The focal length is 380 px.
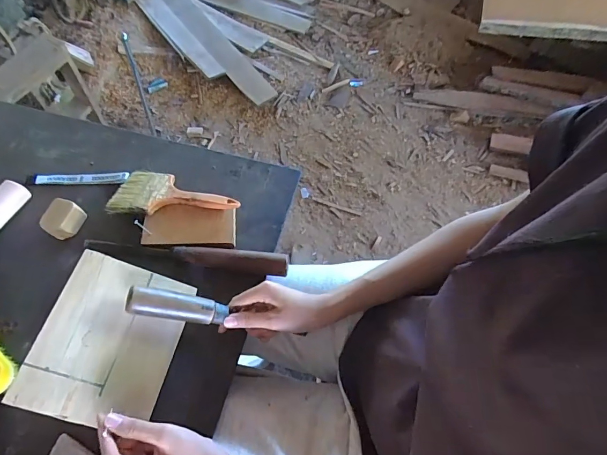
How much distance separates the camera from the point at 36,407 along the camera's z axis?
0.36 metres

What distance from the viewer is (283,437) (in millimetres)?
443

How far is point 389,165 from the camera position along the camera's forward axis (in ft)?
5.25

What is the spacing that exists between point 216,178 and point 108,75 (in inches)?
62.12

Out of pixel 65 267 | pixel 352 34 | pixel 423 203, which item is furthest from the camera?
pixel 352 34

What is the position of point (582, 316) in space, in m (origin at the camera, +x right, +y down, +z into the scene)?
(0.160, 0.051, 0.240)

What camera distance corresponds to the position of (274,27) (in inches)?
78.28

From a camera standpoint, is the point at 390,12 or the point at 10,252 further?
the point at 390,12

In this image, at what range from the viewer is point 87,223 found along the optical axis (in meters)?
0.56

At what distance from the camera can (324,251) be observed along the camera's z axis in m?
1.39

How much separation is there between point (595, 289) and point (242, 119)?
165.3cm

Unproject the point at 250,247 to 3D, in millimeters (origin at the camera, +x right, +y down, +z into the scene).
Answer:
(-78, 28, 541)

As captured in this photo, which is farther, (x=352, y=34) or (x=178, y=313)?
(x=352, y=34)

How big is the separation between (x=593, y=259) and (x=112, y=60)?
212.2 cm

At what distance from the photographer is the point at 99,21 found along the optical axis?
6.283 feet

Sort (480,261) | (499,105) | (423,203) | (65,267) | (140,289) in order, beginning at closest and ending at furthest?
(480,261), (140,289), (65,267), (423,203), (499,105)

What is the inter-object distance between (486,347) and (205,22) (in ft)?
6.95

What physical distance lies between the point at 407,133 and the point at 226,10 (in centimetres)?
121.1

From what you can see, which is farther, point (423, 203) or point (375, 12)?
point (375, 12)

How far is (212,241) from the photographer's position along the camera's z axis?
536 millimetres

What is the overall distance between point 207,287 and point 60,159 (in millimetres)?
359

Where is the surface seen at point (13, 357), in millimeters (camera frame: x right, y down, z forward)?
(-373, 166, 463)

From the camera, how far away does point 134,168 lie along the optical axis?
1.995ft
